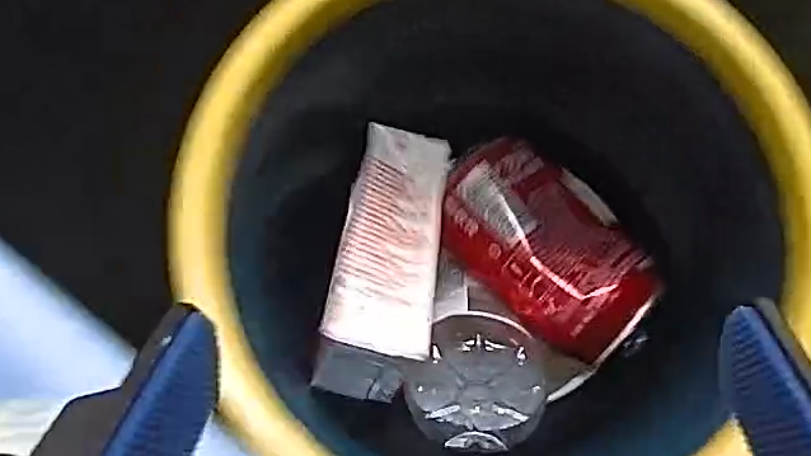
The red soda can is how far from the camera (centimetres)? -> 35.2cm
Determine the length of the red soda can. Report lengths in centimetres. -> 11.1cm
